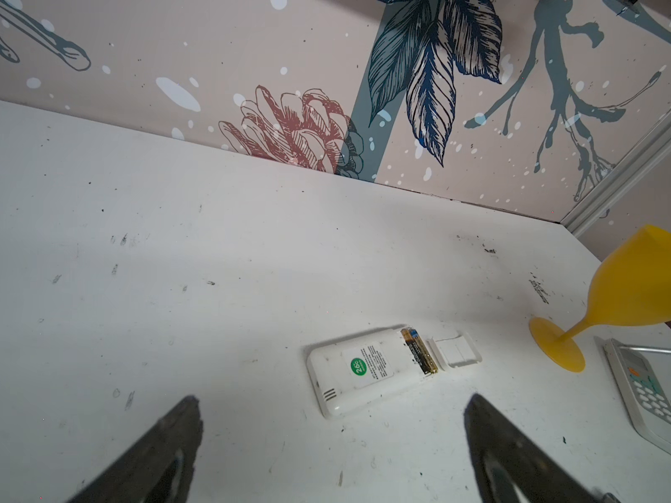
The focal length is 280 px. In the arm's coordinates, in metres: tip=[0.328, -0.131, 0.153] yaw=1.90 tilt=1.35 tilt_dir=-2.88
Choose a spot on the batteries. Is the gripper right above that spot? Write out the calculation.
Batteries: at (419, 351)
Where the gripper would land: below the picture
Gap right in the picture: about 0.137 m
Gap up in the picture: about 0.114 m
Picture right, in the arm's axes = (cos(yaw), sin(yaw)) = (cos(1.90), sin(1.90)) = (-0.323, 0.946)
Picture up, in the arm's axes = (-sin(yaw), cos(yaw)) = (-0.946, -0.323)
Move = gap right * picture right + gap up * picture up = 0.137 * (-0.323, 0.946) + 0.114 * (-0.946, -0.323) = (-0.152, 0.093) m
Target = tip + move = (0.328, -0.131) + (-0.152, 0.093) = (0.176, -0.038) m
Distance to move = sqrt((-0.152)^2 + 0.093^2) = 0.178 m
Lined up (within 0.02 m)? 0.178 >= 0.02, so no
